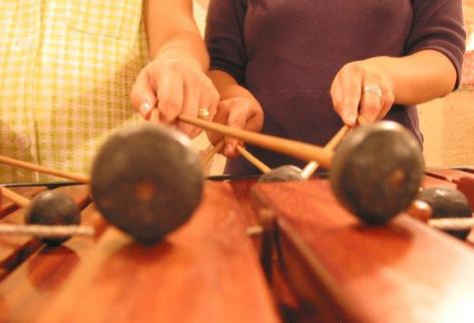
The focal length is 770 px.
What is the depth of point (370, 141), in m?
0.56
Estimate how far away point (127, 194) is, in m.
0.55
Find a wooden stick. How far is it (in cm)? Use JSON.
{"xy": [268, 141], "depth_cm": 64.3}
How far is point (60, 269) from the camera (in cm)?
63.1
